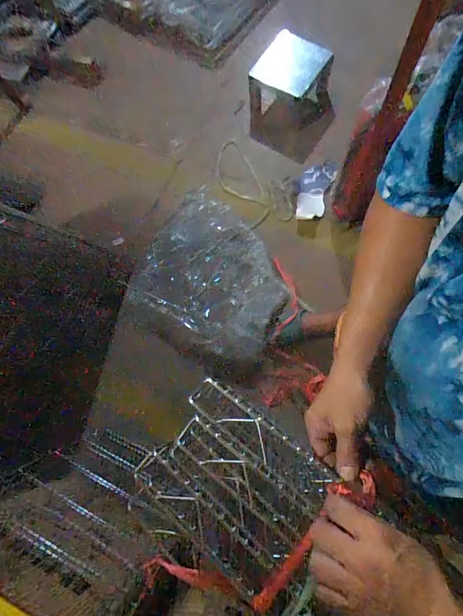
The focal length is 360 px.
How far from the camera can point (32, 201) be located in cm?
138.7

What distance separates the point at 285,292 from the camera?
4.712 ft

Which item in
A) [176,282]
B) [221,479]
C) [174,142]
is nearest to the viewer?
[221,479]

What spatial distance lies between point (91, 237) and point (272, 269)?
728mm

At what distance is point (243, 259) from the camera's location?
147.6 centimetres

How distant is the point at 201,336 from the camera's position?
1.38m

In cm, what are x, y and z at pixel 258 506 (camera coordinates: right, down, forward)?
(3.0, 21.9, 39.6)

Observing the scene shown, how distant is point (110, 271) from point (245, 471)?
46.73 inches

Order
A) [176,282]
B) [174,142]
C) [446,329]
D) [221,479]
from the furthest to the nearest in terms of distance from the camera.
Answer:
1. [174,142]
2. [176,282]
3. [221,479]
4. [446,329]

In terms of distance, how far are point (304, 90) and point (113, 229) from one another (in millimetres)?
1087

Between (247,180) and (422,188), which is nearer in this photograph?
(422,188)

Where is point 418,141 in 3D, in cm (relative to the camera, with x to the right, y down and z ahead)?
(15.6, -14.0, 30.1)

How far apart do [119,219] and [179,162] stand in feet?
1.22

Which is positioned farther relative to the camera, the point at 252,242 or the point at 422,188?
the point at 252,242

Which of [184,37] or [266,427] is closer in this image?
[266,427]

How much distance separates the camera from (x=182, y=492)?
0.41 m

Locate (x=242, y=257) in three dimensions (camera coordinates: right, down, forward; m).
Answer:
(0.045, -0.209, 1.480)

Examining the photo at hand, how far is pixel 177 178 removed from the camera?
1566mm

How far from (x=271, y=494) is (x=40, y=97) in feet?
5.34

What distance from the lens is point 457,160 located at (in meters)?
0.29

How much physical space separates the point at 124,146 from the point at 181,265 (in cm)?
59.0

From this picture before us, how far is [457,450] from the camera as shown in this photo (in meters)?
0.30

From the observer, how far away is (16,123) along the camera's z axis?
1365mm
